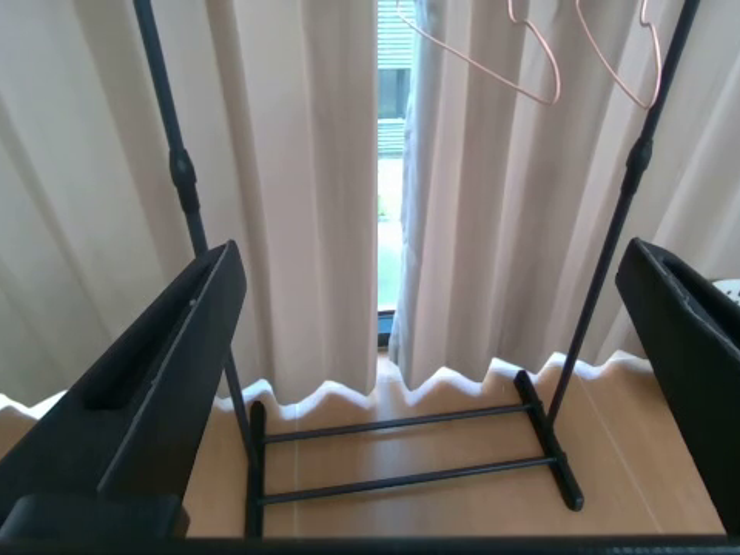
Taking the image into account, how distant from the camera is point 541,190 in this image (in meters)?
1.098

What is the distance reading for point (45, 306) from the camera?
117.7 cm

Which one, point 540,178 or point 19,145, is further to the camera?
point 540,178

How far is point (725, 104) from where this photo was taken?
96.9 cm

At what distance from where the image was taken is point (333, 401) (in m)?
1.420

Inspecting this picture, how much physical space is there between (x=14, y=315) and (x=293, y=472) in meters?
0.742

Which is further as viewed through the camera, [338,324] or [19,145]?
[338,324]

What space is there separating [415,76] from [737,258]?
1014 millimetres

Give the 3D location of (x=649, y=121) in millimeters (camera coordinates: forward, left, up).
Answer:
(775, -444, 249)

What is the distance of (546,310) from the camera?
1292 millimetres

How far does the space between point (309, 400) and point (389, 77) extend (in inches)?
35.08

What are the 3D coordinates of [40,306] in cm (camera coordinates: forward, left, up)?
(117.6, 74.1, -6.4)

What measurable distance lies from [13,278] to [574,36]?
1238mm

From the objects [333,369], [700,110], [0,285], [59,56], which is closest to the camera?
[59,56]

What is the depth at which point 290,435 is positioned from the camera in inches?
52.37

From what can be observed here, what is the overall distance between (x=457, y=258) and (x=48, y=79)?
0.854 metres

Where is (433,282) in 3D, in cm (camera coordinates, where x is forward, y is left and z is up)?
(118.7, -15.1, -1.2)

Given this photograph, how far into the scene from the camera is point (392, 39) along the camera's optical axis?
864mm

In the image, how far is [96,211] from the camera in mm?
1014

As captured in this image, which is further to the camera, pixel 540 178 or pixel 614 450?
pixel 614 450

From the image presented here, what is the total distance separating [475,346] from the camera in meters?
1.341

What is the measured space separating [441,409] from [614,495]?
0.473 meters

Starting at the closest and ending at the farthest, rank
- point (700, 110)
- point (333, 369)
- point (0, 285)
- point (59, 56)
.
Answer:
point (59, 56), point (700, 110), point (0, 285), point (333, 369)
